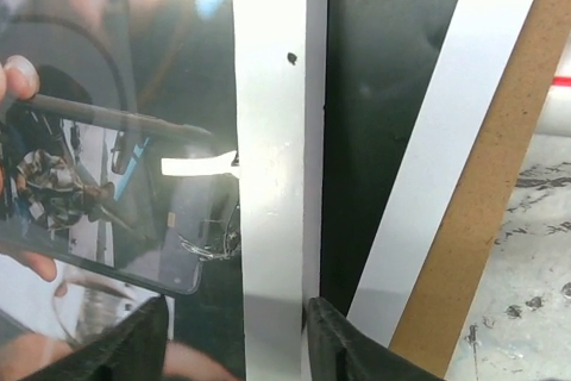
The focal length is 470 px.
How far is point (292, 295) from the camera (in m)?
0.147
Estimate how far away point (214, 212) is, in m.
0.169
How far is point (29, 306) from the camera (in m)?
0.230
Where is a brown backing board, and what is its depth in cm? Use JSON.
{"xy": [445, 288], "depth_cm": 14.5}
